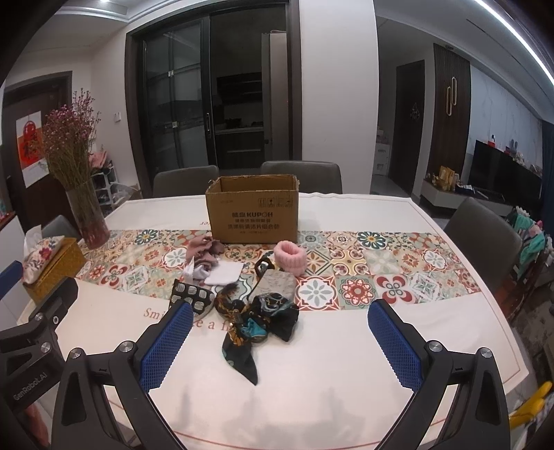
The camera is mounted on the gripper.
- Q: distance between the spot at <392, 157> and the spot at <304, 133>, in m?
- 2.62 m
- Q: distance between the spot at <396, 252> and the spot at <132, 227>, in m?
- 0.92 m
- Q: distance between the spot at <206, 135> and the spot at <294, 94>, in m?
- 0.79 m
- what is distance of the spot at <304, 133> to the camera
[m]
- 1.47 m
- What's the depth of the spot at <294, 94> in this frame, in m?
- 1.30 m
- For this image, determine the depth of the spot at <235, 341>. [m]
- 0.32 m
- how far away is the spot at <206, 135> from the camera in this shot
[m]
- 1.57 m
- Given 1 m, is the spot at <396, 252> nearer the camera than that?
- yes
